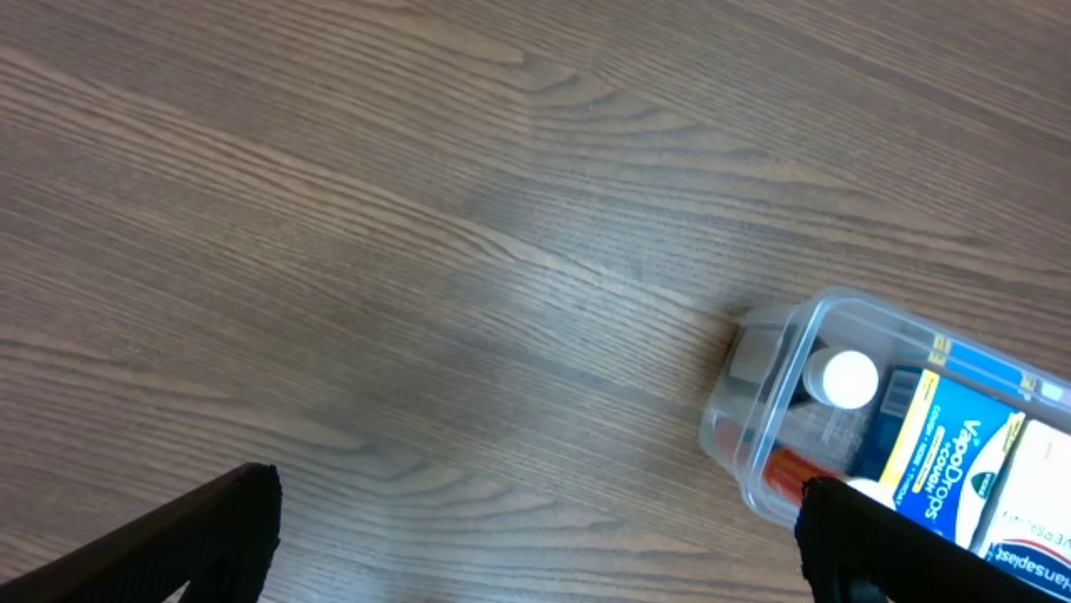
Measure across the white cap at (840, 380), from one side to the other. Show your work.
True size ≈ 3.0 cm
Edge pixels: (840, 349), (840, 407)
Size in pixels = 407 − 349 = 58 px
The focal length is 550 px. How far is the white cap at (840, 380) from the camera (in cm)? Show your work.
Depth = focal length × true size / size in pixels = 550 × 3.0 / 58 = 28.4 cm
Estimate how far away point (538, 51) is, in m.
0.37
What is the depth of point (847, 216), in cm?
39.4
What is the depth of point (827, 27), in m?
0.39
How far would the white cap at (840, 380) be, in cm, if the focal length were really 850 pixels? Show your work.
Depth = focal length × true size / size in pixels = 850 × 3.0 / 58 = 44.0 cm
